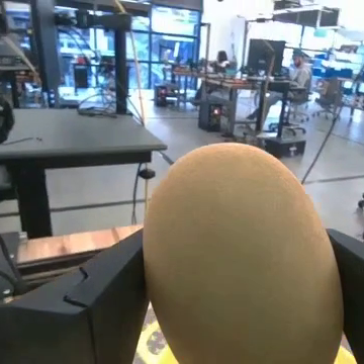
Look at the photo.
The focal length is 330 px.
| the olive-green oval fruit near (242, 242) depth estimate | 8cm |
